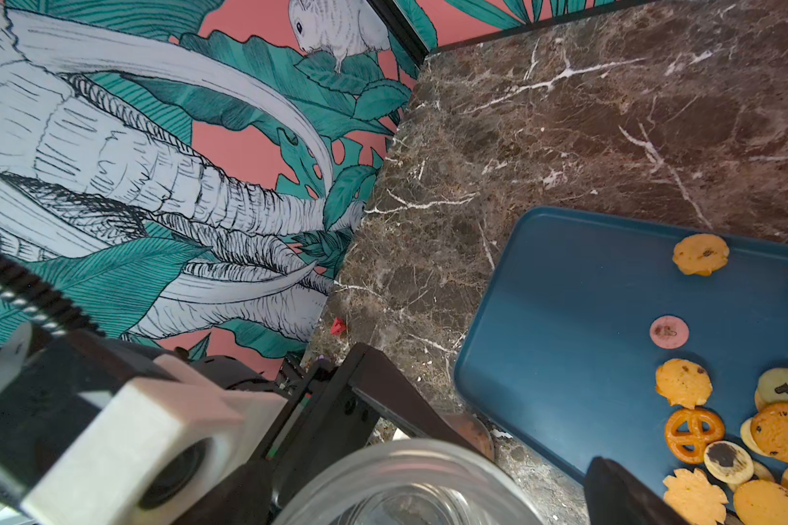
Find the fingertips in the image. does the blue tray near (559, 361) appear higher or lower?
higher
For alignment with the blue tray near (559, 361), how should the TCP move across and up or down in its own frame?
0.160 m right, 0.147 m down
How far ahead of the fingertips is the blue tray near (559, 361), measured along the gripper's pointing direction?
0.249 m
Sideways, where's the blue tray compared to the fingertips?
0.160 m right
